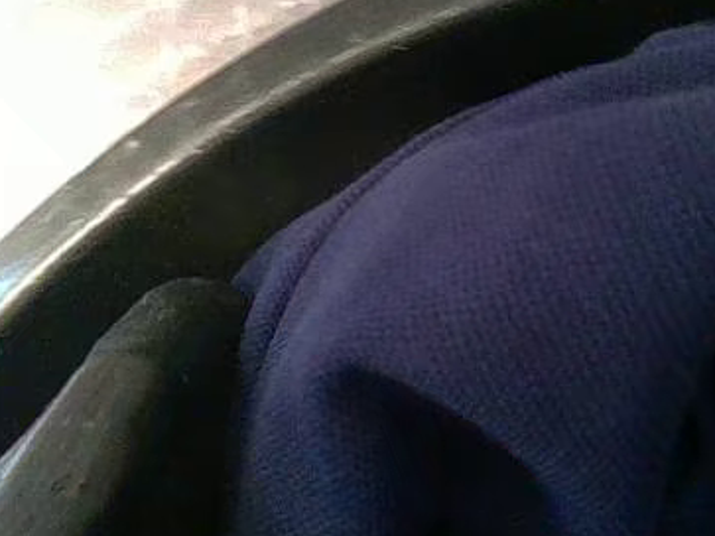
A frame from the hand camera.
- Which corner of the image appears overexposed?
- The upper left corner
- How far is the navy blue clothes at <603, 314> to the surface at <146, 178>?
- Approximately 5.4 cm.
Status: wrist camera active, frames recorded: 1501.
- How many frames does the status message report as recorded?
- 1501 frames
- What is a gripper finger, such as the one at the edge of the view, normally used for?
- Grasping and holding objects
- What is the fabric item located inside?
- A black container with a curved rim
